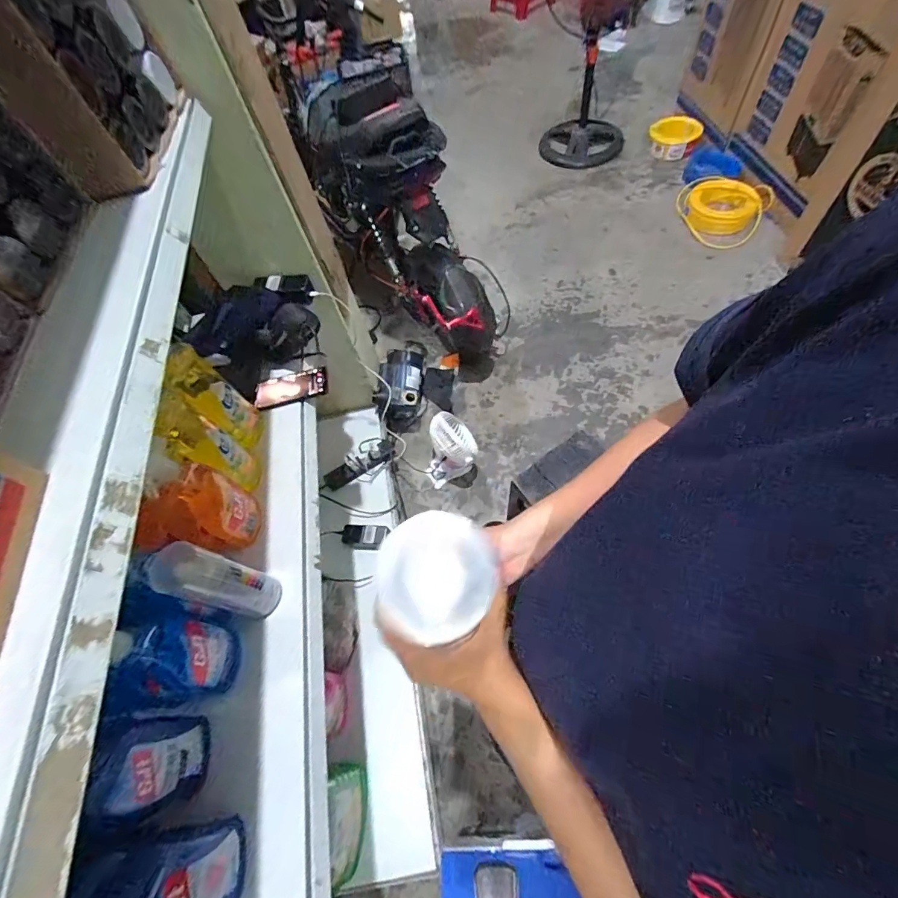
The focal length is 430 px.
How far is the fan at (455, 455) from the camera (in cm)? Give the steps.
Opposite edges: (445, 411), (440, 489)
Physical span parallel to the image plane ~ 24.8 cm
Span in the image = sqrt((445 - 440)**2 + (489 - 411)**2) = 78 px
Distance = focal length * physical span / span in the image = 430 * 24.8 / 78 = 136.7 cm
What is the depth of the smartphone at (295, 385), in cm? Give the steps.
Opposite edges: (255, 397), (327, 379)
Physical span parallel to the image plane ~ 15.5 cm
Span in the image = sqrt((327 - 255)**2 + (397 - 379)**2) = 74 px
Distance = focal length * physical span / span in the image = 430 * 15.5 / 74 = 90.1 cm
